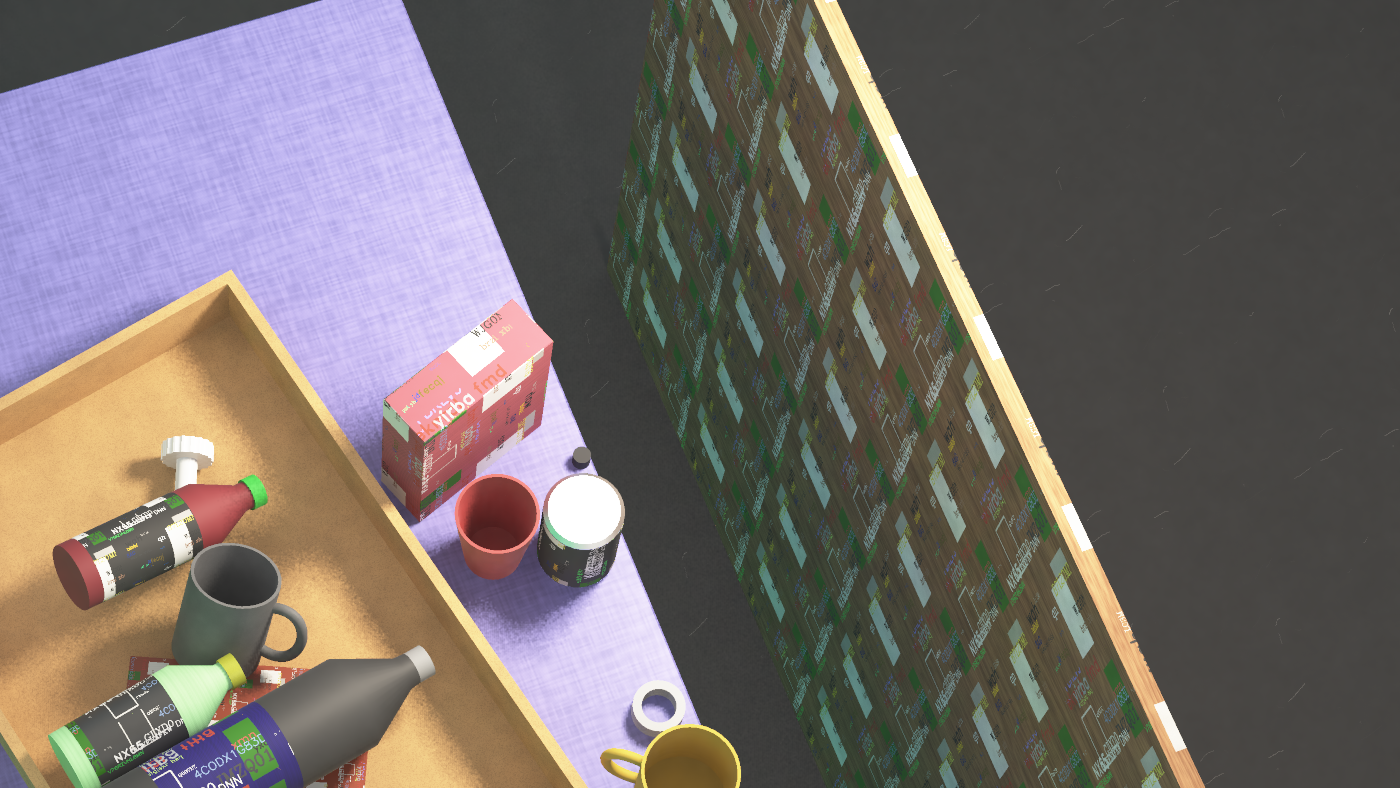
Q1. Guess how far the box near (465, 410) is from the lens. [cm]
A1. about 272 cm

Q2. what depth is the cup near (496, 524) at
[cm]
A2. about 288 cm

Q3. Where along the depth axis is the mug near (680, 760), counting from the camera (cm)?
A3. about 281 cm

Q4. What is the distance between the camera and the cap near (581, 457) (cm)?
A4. about 291 cm

